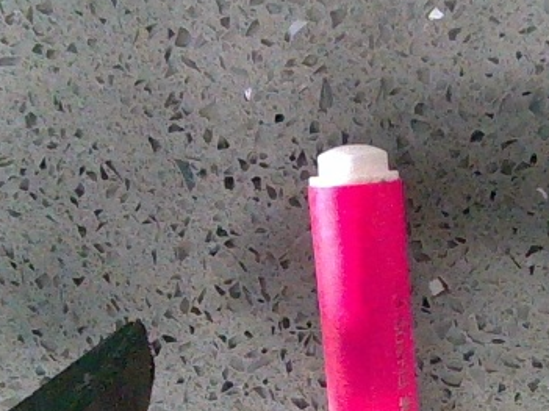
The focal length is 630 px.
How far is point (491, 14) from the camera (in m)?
0.108
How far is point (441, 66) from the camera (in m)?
0.110
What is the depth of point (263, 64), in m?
0.116
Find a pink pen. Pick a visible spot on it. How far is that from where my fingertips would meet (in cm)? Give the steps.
Where the fingertips would meet: pixel (395, 344), depth ≈ 10.0 cm
Pink pen: pixel (355, 196), depth ≈ 10.1 cm
Ahead = object depth - fingertip depth = 10.1 - 10.0 = 0.1 cm
Right of the fingertips ≈ -0.6 cm
Down from the fingertips ≈ -2.4 cm
Distance = √(ahead² + right² + down²) = √(0.1² + (-0.6)² + (-2.4)²) = 2.5 cm
